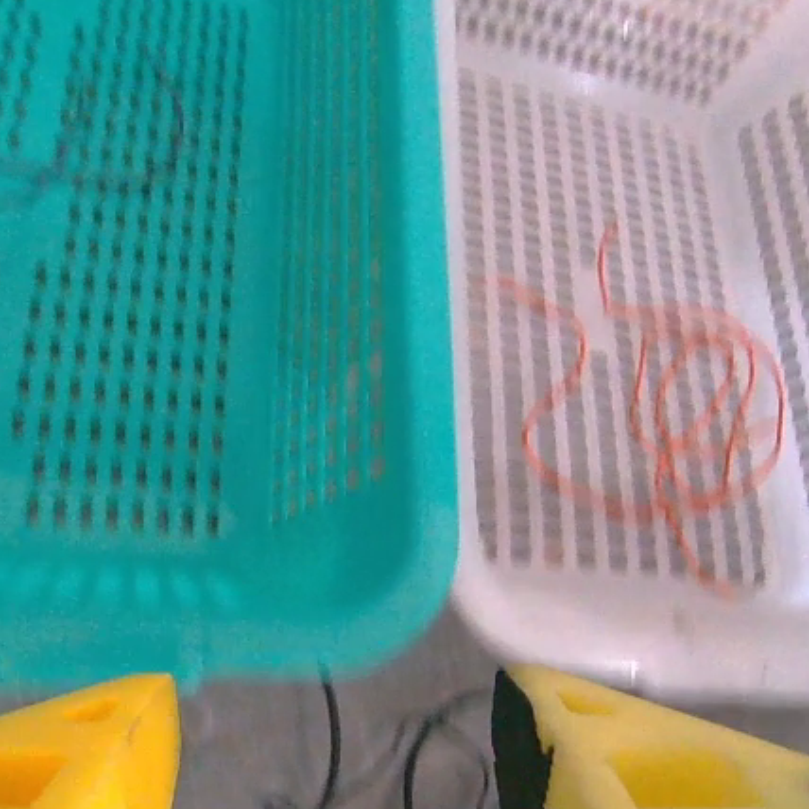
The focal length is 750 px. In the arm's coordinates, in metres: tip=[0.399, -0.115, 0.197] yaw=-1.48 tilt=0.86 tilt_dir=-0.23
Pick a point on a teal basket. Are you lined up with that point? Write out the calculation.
Teal basket: pixel (91, 409)
Going straight down, the gripper lands at: (163, 705)
Error right in the picture ≈ -0.033 m
Error up in the picture ≈ 0.103 m
Picture right, in the arm's axes = (cos(yaw), sin(yaw)) = (cos(-1.48), sin(-1.48)) = (0.091, -0.996)
Picture up, in the arm's axes = (-sin(yaw), cos(yaw)) = (0.996, 0.091)
Move = error right × picture right + error up × picture up = -0.033 × (0.091, -0.996) + 0.103 × (0.996, 0.091) = (0.100, 0.042) m
Target = tip + move = (0.399, -0.115) + (0.100, 0.042) = (0.499, -0.073) m
Distance to move = √(0.100² + 0.042²) = 0.108 m
Lined up (within 0.02 m)? 0.108 ≥ 0.02, so no
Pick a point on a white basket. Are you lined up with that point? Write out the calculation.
White basket: pixel (741, 121)
Going straight down, the gripper lands at: (163, 705)
Error right in the picture ≈ 0.295 m
Error up in the picture ≈ 0.304 m
Picture right, in the arm's axes = (cos(yaw), sin(yaw)) = (cos(-1.48), sin(-1.48)) = (0.091, -0.996)
Picture up, in the arm's axes = (-sin(yaw), cos(yaw)) = (0.996, 0.091)
Move = error right × picture right + error up × picture up = 0.295 × (0.091, -0.996) + 0.304 × (0.996, 0.091) = (0.330, -0.266) m
Target = tip + move = (0.399, -0.115) + (0.330, -0.266) = (0.729, -0.381) m
Distance to move = √(0.330² + (-0.266)²) = 0.424 m
Lined up (within 0.02 m)? 0.424 ≥ 0.02, so no
